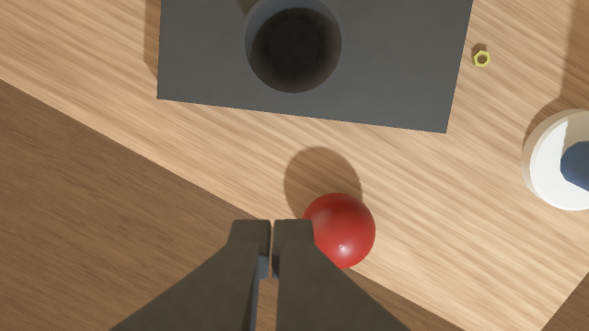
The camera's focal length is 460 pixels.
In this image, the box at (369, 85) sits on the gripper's right.
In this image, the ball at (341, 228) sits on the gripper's right.
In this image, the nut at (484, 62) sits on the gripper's right.
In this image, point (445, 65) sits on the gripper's right.
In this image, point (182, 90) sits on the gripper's left.
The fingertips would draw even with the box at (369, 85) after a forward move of 10.1 inches.
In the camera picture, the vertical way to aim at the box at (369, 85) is up.
